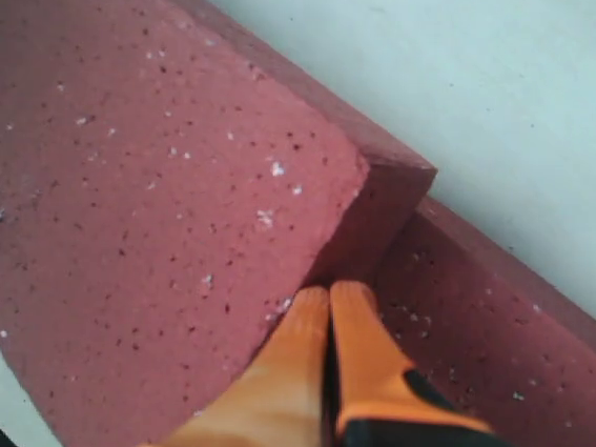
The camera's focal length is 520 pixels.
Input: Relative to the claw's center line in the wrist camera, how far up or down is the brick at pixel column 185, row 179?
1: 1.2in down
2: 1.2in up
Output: 2
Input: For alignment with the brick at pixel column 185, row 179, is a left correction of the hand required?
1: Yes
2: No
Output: 1
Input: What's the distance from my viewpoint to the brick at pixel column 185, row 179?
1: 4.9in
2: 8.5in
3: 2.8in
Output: 1
